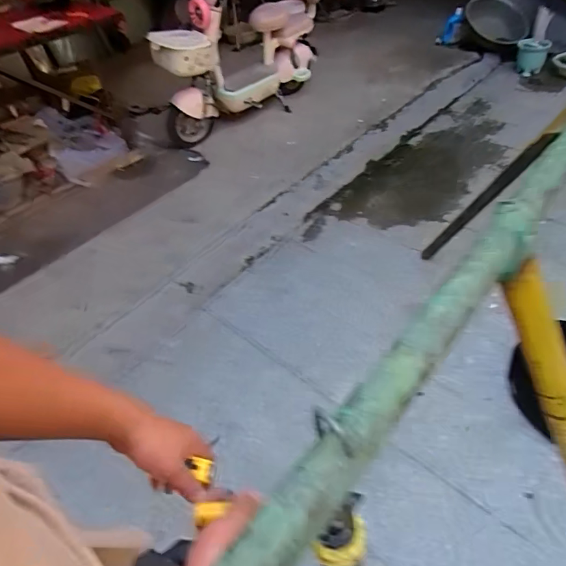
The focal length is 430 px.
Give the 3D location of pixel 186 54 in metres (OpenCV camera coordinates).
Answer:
(-0.506, -1.214, 2.264)

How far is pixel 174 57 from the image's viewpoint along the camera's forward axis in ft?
7.463

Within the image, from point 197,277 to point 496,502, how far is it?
4.874 feet

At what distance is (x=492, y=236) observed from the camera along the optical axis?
20.58 inches

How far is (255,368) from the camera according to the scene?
1.738 m

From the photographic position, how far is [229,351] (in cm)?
180.6

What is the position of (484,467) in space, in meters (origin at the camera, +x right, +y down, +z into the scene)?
(0.644, 0.587, 1.347)

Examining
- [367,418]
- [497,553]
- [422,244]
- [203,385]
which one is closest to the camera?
[367,418]

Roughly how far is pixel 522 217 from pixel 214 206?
202.7cm

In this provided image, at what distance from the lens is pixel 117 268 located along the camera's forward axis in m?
2.247

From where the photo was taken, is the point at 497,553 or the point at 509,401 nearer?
the point at 497,553

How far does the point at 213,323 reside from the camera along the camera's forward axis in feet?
6.254

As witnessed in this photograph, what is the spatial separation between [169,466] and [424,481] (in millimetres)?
1077

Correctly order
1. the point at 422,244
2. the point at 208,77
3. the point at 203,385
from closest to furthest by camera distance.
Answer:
the point at 203,385 → the point at 422,244 → the point at 208,77

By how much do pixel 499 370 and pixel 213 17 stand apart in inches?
89.87

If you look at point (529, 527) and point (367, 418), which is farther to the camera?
point (529, 527)

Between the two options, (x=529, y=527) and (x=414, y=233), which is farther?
(x=414, y=233)

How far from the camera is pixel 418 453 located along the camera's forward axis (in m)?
1.420

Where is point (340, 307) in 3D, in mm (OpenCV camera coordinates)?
(256, 102, 1862)

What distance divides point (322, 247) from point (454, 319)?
1700 mm

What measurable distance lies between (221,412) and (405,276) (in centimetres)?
97.5

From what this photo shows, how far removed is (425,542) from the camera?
1252 millimetres

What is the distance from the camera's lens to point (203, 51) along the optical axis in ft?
7.511
